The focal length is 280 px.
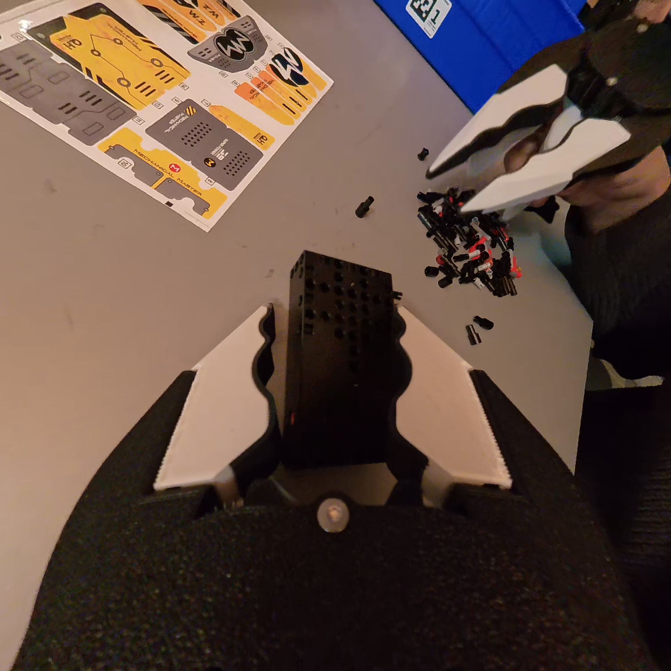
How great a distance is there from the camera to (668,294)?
0.27m

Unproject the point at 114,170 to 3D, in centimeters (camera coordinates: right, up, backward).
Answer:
(-10.9, 8.1, -13.9)

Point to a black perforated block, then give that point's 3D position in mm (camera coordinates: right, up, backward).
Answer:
(341, 326), at (3, 4, -143)

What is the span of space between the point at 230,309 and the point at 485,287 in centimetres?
22.0

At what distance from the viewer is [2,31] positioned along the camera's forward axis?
0.438 feet

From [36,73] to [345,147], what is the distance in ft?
0.58

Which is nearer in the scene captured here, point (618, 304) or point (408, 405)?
point (408, 405)

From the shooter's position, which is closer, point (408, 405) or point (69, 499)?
point (408, 405)

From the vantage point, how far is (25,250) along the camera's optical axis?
4.50 inches

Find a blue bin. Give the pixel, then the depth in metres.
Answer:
(472, 47), 0.301 metres

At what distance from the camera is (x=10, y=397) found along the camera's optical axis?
0.10 meters

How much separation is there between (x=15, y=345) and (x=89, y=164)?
0.296 ft

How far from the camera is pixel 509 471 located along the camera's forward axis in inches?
2.49

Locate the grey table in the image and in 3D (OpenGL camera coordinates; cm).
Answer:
[109, 326], at (-9.6, 0.4, -12.0)

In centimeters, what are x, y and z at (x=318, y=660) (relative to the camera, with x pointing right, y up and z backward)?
(-0.2, -4.3, -3.7)

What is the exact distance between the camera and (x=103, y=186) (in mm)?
134

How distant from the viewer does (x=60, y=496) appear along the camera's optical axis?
0.10 metres

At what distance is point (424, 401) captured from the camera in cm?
8.0

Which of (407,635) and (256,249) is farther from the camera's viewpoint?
(256,249)

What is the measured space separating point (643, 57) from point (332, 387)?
0.28 m
